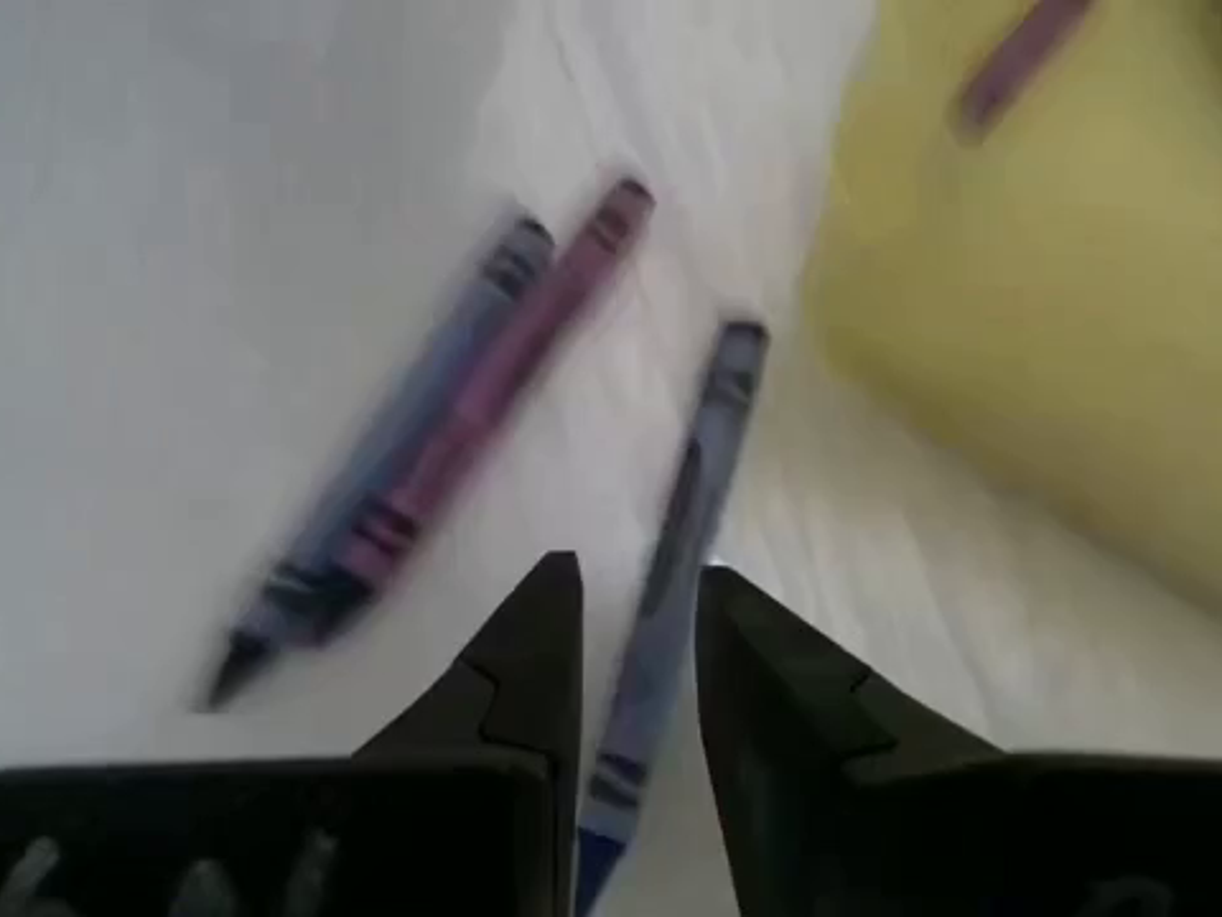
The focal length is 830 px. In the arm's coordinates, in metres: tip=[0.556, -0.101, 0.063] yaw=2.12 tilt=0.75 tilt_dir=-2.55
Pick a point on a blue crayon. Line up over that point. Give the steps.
Blue crayon: at (683, 513)
Spot straight below the gripper: (631, 649)
Error right in the picture: about 0.010 m
Error up in the picture: about 0.024 m
Picture right, in the arm's axes = (cos(yaw), sin(yaw)) = (cos(2.12), sin(2.12)) = (-0.522, 0.853)
Picture up, in the arm's axes = (-sin(yaw), cos(yaw)) = (-0.853, -0.522)
Move = error right * picture right + error up * picture up = 0.010 * (-0.522, 0.853) + 0.024 * (-0.853, -0.522) = (-0.026, -0.004) m
New position = tip + move = (0.556, -0.101) + (-0.026, -0.004) = (0.530, -0.105) m
Length of the move = sqrt((-0.026)^2 + (-0.004)^2) = 0.026 m
Already lined up (within 0.02 m)? 0.026 >= 0.02, so no
